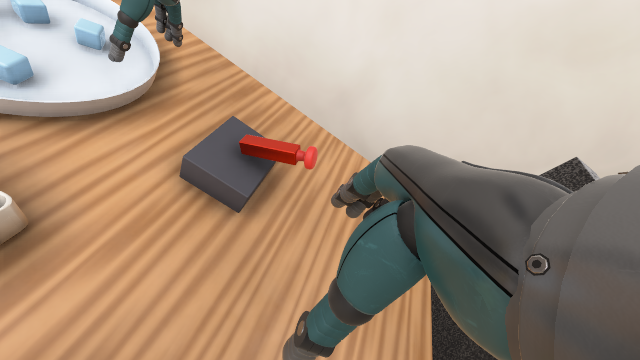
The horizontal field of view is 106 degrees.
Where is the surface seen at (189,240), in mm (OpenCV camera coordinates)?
(-168, 78, 315)

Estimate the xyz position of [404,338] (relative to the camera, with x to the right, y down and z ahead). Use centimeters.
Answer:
(13.6, 25.5, 39.4)

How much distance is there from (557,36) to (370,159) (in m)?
0.73

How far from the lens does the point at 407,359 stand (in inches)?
14.84

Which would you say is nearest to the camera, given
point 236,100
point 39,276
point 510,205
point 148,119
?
point 510,205

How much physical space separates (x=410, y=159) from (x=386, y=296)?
5.6cm

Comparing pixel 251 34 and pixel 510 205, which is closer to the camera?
pixel 510 205

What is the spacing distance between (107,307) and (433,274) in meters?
0.32

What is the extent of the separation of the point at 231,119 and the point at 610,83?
43.40 inches

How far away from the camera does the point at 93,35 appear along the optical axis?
1.235 feet

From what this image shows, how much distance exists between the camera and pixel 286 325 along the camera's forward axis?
31.8cm

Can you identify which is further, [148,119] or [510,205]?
[148,119]

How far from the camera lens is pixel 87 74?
14.34 inches

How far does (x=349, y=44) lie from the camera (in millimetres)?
894

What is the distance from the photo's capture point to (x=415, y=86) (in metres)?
0.92

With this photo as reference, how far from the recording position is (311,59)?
970mm

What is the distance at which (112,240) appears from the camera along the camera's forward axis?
0.905 ft

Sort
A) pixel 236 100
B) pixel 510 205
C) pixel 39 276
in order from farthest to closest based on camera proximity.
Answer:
pixel 236 100, pixel 39 276, pixel 510 205

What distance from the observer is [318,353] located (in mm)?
120

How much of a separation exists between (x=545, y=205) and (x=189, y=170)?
36.2 centimetres

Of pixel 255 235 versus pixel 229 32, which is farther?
pixel 229 32

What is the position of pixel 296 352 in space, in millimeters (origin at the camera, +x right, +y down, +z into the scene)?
(-12, 87, 123)

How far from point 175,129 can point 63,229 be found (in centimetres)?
19.3
